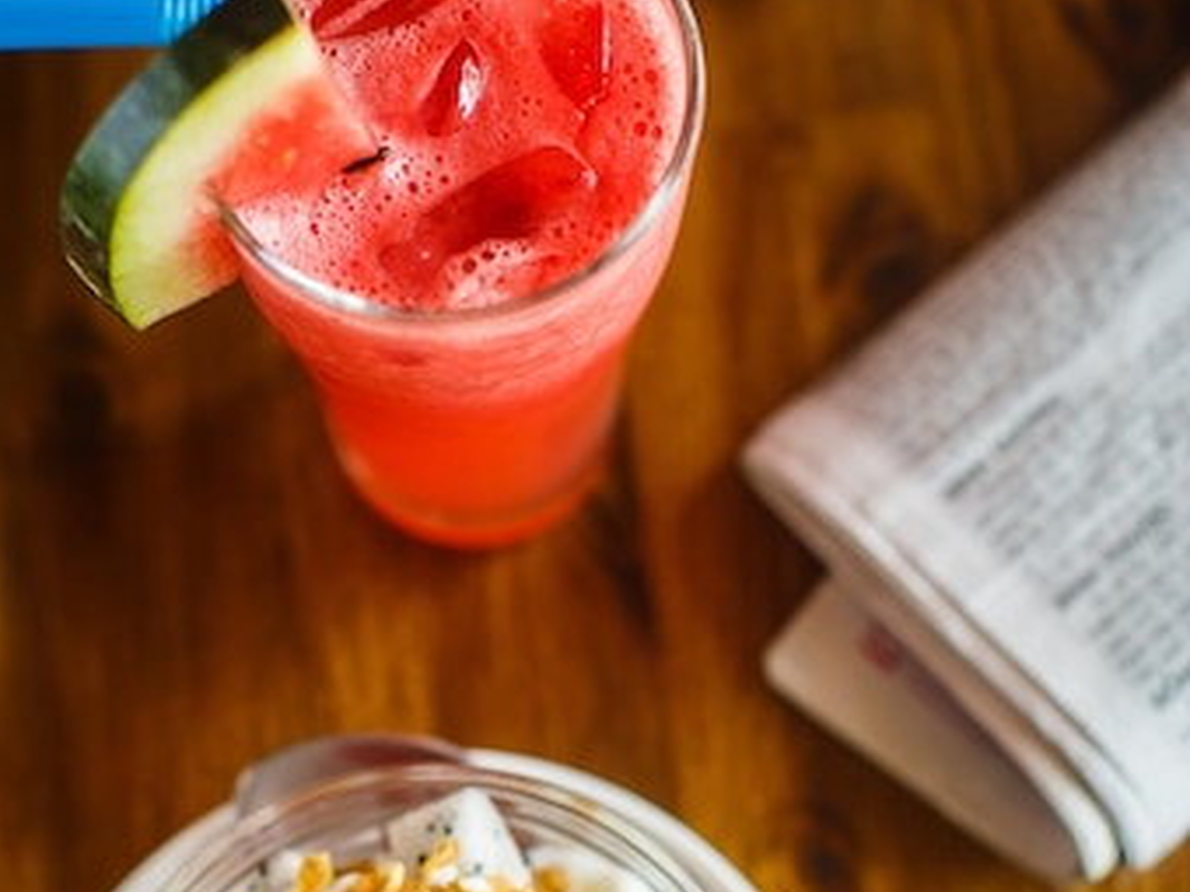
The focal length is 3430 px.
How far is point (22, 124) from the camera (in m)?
0.706
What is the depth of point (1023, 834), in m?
0.667
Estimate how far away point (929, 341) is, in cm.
68.2
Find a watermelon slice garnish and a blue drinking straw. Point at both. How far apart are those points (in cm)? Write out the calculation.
Watermelon slice garnish: pixel (204, 155), depth ≈ 55.8 cm
Blue drinking straw: pixel (29, 22), depth ≈ 57.5 cm
Offset in the image plane ≈ 3.9 cm
Depth offset = 57.5 - 55.8 = 1.7 cm
Total distance = √(offset in the image plane² + depth offset²) = √(3.9² + 1.7²) = 4.3 cm
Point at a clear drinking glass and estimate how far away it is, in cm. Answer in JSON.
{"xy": [477, 183], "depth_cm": 59.7}
